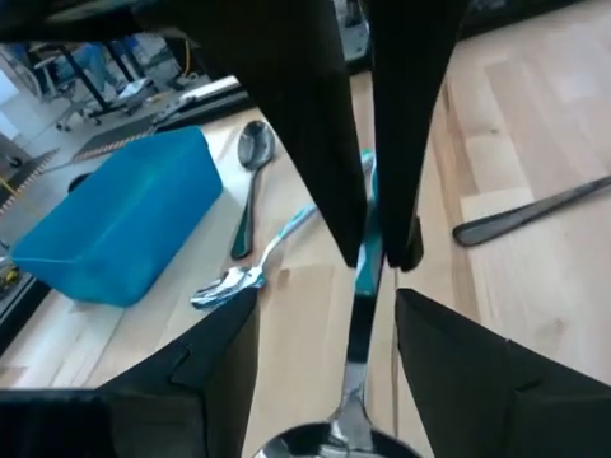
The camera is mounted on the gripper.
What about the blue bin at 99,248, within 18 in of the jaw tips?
Yep.
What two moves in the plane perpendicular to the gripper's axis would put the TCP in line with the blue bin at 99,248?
Left 6.2 in and down 2.5 in.
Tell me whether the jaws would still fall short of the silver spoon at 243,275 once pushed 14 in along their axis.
Nope.
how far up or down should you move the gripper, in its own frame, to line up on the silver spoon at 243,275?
Down 3.0 in.
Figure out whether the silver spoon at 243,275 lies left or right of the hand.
Left.
